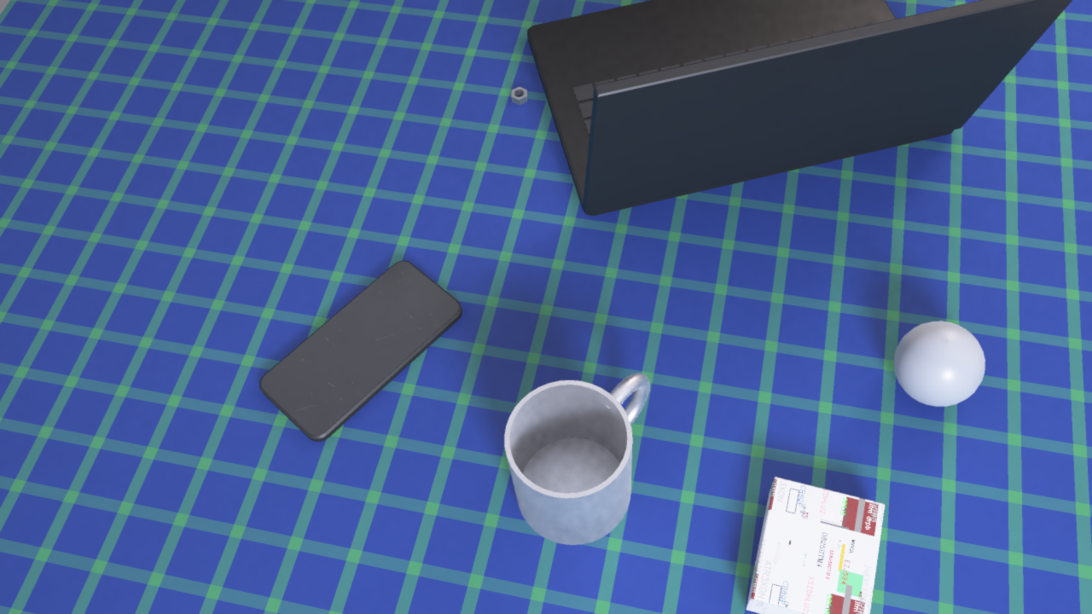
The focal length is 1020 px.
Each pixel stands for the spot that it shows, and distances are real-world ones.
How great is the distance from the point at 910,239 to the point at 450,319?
1.149 ft

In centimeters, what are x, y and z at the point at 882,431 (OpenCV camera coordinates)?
(22.7, 8.4, 68.4)

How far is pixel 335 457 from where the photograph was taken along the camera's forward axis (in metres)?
0.699

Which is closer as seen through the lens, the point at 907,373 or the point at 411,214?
the point at 907,373

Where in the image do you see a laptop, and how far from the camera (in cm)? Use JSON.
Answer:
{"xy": [764, 87], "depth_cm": 64.6}

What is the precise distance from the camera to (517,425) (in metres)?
0.626

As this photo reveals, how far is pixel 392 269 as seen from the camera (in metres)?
0.768

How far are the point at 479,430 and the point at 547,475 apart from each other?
6.0 cm

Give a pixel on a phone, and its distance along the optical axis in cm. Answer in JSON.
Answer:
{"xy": [360, 350], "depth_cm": 73.3}

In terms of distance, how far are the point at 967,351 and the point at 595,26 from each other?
0.424m

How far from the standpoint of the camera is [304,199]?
81.9cm

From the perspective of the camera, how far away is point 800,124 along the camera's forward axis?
2.355ft

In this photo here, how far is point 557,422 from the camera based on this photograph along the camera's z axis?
66.7 centimetres

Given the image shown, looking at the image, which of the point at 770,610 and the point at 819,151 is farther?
the point at 819,151

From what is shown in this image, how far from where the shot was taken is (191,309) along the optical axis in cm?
77.0

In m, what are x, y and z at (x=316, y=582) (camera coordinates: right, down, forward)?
(-0.148, 0.177, 0.655)

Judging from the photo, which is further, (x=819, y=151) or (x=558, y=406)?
(x=819, y=151)

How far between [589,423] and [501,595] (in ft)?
0.403

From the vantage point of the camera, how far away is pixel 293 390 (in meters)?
0.719
